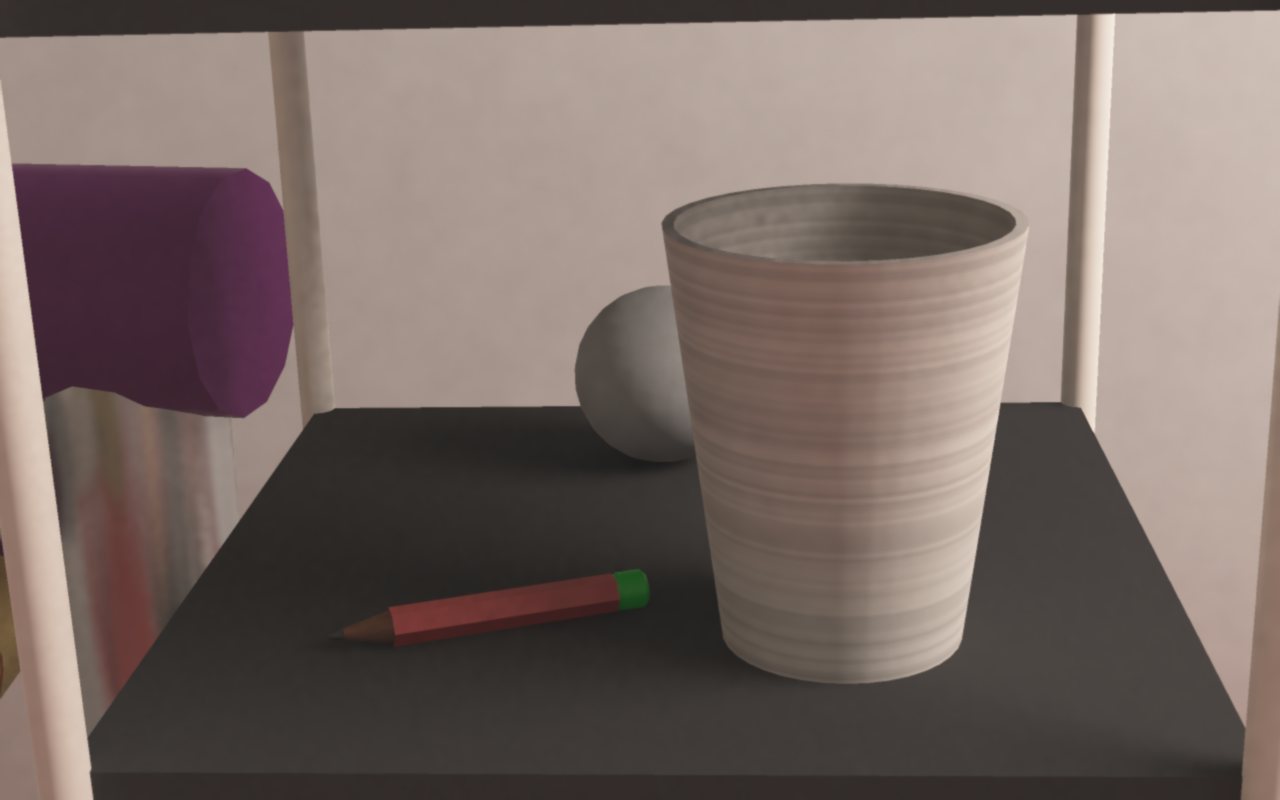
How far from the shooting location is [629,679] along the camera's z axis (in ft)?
1.534

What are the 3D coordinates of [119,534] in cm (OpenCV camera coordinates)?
(-19.5, 5.0, 71.1)

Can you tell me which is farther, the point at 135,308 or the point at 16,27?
the point at 135,308

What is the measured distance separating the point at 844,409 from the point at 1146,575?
135 mm

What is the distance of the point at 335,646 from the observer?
49.0 centimetres

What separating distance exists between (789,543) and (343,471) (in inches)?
8.37

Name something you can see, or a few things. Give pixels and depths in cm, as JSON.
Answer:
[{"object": "cup", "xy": [844, 413], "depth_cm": 43.1}]

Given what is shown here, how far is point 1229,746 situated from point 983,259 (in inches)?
4.83

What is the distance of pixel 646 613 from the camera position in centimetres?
50.4

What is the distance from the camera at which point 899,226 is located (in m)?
0.494

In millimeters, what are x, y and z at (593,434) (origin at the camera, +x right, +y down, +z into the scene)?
(-16, 12, 644)

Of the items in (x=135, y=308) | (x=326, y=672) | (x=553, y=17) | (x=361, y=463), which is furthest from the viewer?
(x=135, y=308)

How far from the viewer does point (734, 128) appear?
1121mm

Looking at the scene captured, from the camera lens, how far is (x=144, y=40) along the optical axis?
3.848 ft

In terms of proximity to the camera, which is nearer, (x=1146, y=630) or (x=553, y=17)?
(x=553, y=17)

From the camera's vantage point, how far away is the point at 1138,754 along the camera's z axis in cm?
42.5

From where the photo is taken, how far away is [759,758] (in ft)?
1.404

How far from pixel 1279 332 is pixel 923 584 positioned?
111 millimetres
